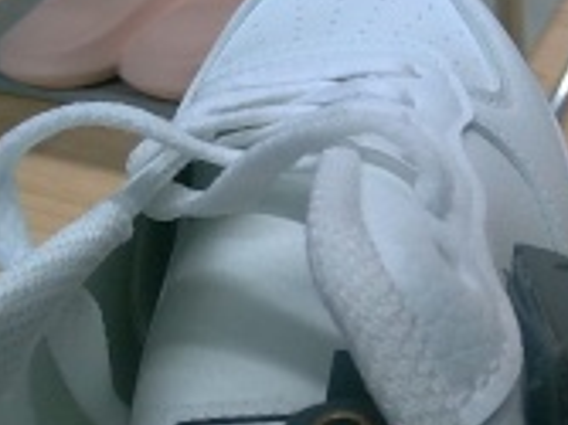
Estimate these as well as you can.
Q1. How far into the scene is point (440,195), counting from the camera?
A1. 9.6 centimeters

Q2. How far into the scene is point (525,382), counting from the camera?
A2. 8.1 centimeters

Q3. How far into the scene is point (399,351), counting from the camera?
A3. 7.3 centimeters

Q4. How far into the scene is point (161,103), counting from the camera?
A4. 43.4 centimeters

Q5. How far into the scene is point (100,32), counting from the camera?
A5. 46.3 centimeters

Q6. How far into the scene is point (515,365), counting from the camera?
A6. 8.0 centimeters

